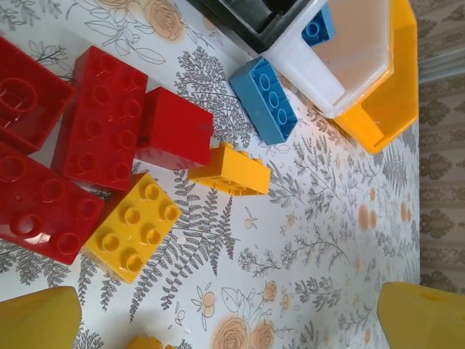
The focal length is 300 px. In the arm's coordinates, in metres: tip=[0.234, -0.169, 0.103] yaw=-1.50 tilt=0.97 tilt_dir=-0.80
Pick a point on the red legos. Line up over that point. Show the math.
Red legos: at (15, 100)
Where the gripper would land: (116, 273)
Error right in the image ≈ -0.045 m
Error up in the image ≈ 0.071 m
Image right, in the arm's axes = (cos(yaw), sin(yaw)) = (cos(-1.50), sin(-1.50)) = (0.071, -0.997)
Image up, in the arm's axes = (-sin(yaw), cos(yaw)) = (0.997, 0.071)
Move = error right * image right + error up * image up = -0.045 * (0.071, -0.997) + 0.071 * (0.997, 0.071) = (0.068, 0.050) m
New position = tip + move = (0.234, -0.169) + (0.068, 0.050) = (0.302, -0.119) m
Length of the move = sqrt(0.068^2 + 0.050^2) = 0.084 m
Lined up before the move (within 0.02 m)? 0.084 >= 0.02, so no
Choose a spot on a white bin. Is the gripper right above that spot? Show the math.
White bin: at (345, 55)
Where the gripper would land: (116, 273)
Error right in the image ≈ 0.228 m
Error up in the image ≈ 0.189 m
Image right, in the arm's axes = (cos(yaw), sin(yaw)) = (cos(-1.50), sin(-1.50)) = (0.071, -0.997)
Image up, in the arm's axes = (-sin(yaw), cos(yaw)) = (0.997, 0.071)
Move = error right * image right + error up * image up = 0.228 * (0.071, -0.997) + 0.189 * (0.997, 0.071) = (0.205, -0.214) m
New position = tip + move = (0.234, -0.169) + (0.205, -0.214) = (0.439, -0.383) m
Length of the move = sqrt(0.205^2 + (-0.214)^2) = 0.296 m
Lined up (within 0.02 m)? 0.296 >= 0.02, so no
